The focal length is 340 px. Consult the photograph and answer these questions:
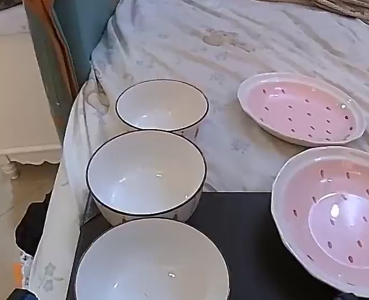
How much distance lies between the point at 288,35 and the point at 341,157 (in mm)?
439

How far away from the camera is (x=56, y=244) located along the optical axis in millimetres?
322

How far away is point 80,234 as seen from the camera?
1.066ft

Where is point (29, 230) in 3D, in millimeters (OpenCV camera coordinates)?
(-288, 142, 565)

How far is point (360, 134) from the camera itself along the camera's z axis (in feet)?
1.453

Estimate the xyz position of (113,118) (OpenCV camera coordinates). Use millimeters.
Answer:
(-98, -44, 464)

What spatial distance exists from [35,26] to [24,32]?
0.255 m

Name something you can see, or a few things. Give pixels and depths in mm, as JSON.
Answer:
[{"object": "bed sheet", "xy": [290, 42], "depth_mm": 686}]

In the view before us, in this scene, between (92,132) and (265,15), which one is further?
(265,15)

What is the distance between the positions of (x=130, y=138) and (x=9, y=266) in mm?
686

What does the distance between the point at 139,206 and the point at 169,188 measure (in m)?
0.036

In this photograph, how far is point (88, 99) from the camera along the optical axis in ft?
1.573

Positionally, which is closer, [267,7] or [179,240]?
[179,240]

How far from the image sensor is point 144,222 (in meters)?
0.265

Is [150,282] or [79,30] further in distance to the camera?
[79,30]

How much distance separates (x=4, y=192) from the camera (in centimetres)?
99.1

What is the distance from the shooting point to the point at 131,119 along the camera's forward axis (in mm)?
422

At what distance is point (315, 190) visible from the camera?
0.360m
